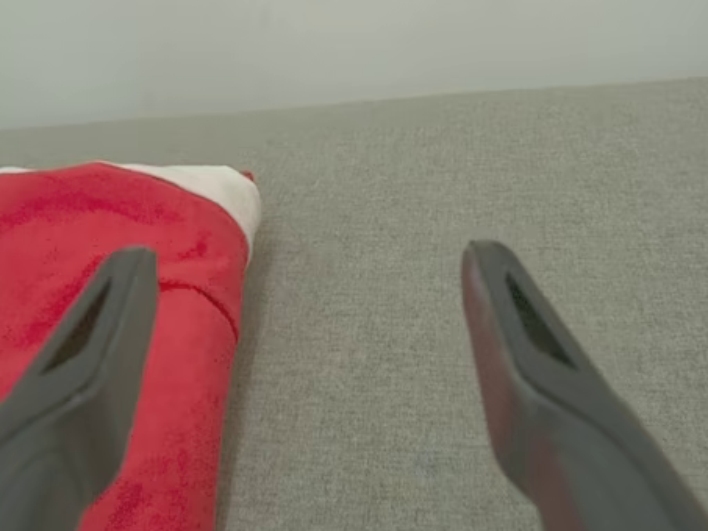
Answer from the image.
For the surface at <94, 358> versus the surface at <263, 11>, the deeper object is the surface at <263, 11>.
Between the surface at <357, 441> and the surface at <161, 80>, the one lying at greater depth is the surface at <161, 80>.
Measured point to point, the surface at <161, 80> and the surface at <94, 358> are 58.7 centimeters apart.
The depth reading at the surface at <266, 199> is 36.2 centimeters.
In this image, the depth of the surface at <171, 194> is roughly 28.0 centimeters.
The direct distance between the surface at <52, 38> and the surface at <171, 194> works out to 41.9 centimeters.
